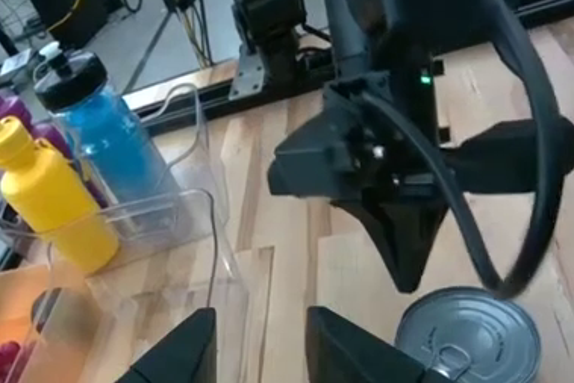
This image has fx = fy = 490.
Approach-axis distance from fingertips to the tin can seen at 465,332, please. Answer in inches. Estimated 7.2 in.
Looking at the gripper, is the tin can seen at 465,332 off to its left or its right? Easy: right.
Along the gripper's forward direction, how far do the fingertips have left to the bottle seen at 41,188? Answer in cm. Estimated 38.1 cm.
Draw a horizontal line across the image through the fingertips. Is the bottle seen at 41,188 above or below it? In the image, the bottle seen at 41,188 is above the fingertips.
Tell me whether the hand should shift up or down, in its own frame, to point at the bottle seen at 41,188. In the gripper's frame, pointing straight at the bottle seen at 41,188 requires the gripper to move down.
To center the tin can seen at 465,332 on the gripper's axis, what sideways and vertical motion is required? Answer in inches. You'd move 5.9 in to the right and 4.3 in down.
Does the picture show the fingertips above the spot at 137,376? Yes.
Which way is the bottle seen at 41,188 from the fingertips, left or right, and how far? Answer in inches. It's 7.5 in to the left.
